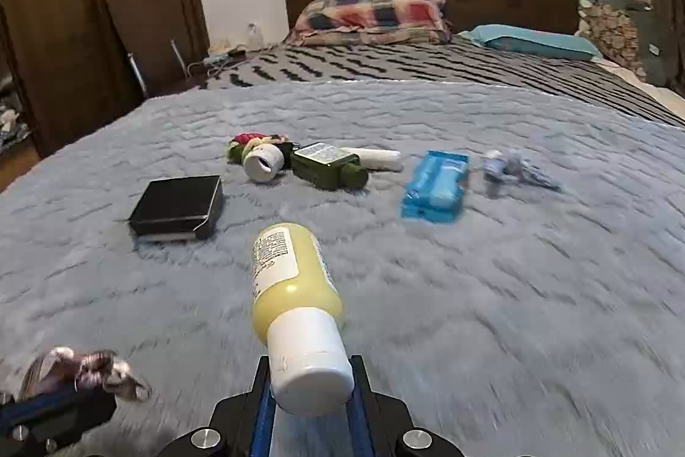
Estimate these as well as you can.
Operator: The yellow bottle width?
A) 0.3cm B) 1.4cm C) 3.0cm D) 0.6cm
Robot: C
Operator: distance camera the grey textured blanket located at (606, 328)
A) 9.2cm B) 27.3cm C) 46.9cm D) 15.9cm
Robot: D
Operator: Camera-to-blue pillow range?
A) 107.0cm B) 55.4cm
Robot: A
Operator: how far between the yellow bottle located at (299, 309) and the blue pillow located at (501, 38)
A) 152.1cm B) 1316.1cm C) 641.1cm D) 312.3cm
Robot: A
